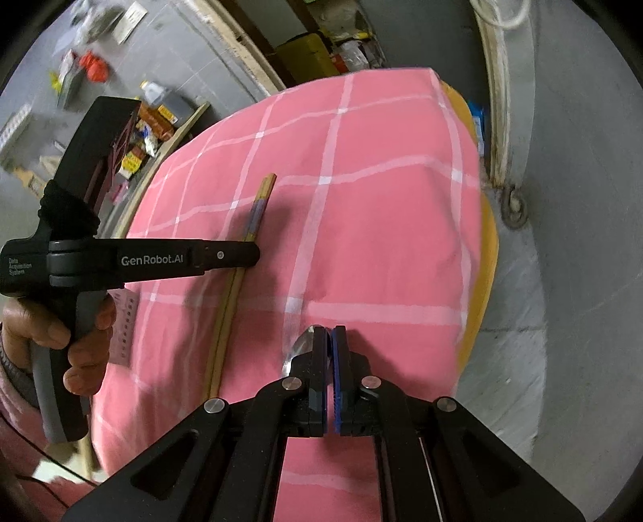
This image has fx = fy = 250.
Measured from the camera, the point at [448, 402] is 0.065 m away.
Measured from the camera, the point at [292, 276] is 0.151 m away.
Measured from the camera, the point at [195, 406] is 0.150 m away.
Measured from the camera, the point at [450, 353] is 0.102 m away.
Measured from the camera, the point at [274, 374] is 0.130 m away.
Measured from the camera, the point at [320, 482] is 0.093 m away.
